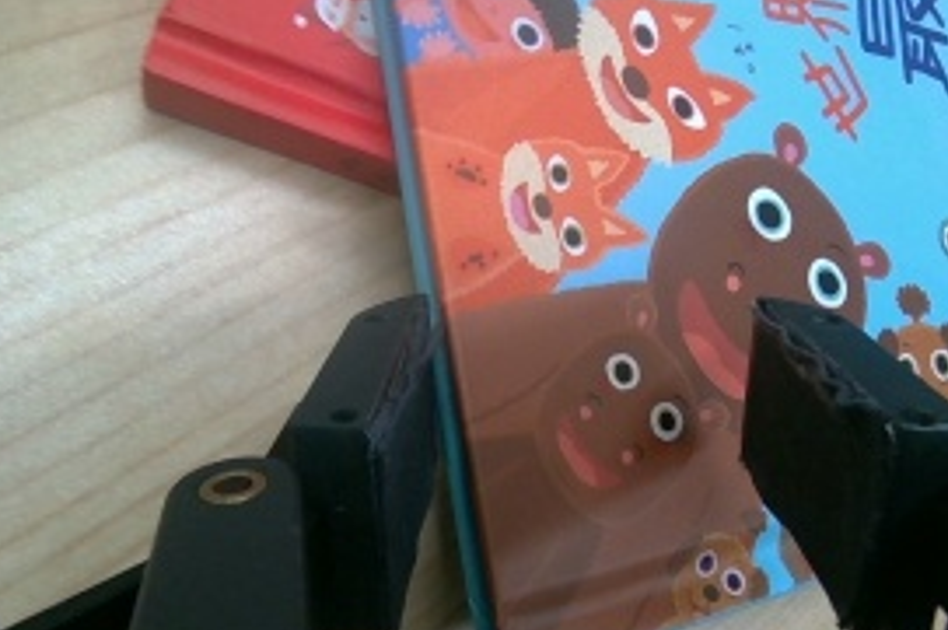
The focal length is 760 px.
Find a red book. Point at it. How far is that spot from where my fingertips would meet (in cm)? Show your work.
Where the fingertips would meet: pixel (585, 359), depth ≈ 11.2 cm
Red book: pixel (257, 47), depth ≈ 10.6 cm
Ahead = object depth − fingertip depth = 10.6 − 11.2 = -0.6 cm
Right of the fingertips ≈ -4.6 cm
Down from the fingertips ≈ -4.4 cm
Straight-line distance = √(ahead² + right² + down²) = √((-0.6)² + (-4.6)² + (-4.4)²) = 6.4 cm
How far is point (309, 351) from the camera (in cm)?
11.1
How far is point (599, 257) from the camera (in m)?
0.101
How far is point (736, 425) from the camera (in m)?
0.107
